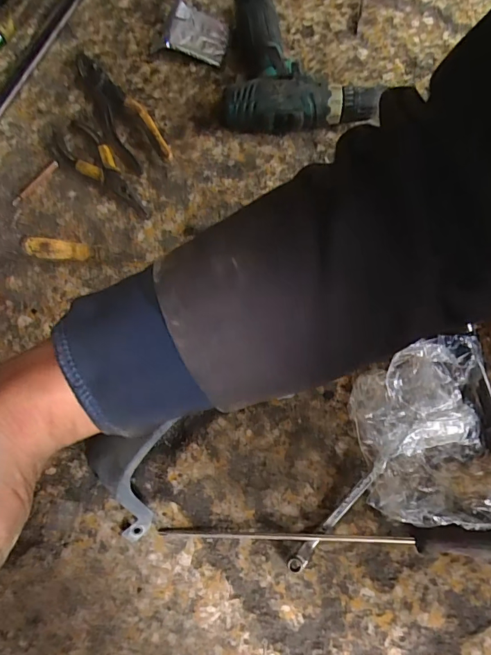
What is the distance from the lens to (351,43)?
596mm

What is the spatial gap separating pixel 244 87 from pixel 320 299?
434 mm

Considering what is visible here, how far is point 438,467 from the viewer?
1.425 ft

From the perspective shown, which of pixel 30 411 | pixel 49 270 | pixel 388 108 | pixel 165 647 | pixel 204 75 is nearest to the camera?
pixel 30 411

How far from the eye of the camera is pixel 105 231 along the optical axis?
0.50m

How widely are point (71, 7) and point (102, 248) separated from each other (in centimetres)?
39.5

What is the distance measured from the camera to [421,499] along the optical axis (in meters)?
0.41

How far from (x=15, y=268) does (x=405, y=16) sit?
646 millimetres

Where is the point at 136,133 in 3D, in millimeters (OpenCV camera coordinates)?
(-142, -252, 550)

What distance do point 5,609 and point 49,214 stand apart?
1.389 feet

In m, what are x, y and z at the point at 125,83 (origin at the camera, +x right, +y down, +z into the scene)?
(-0.163, -0.329, 0.572)

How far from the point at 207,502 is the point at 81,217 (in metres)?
0.36

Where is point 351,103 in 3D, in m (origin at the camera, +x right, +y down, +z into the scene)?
(0.130, -0.274, 0.516)

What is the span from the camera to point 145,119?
20.94 inches

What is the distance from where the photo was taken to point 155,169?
530mm

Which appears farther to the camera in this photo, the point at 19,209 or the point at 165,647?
the point at 19,209

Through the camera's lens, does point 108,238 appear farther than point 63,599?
Yes

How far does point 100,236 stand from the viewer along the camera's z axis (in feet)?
1.65

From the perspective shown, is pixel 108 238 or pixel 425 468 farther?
pixel 108 238

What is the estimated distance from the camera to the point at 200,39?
0.57m

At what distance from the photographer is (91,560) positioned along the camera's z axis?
1.365ft

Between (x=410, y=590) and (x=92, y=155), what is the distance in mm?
601

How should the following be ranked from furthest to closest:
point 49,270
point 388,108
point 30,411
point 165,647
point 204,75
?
1. point 204,75
2. point 49,270
3. point 165,647
4. point 388,108
5. point 30,411
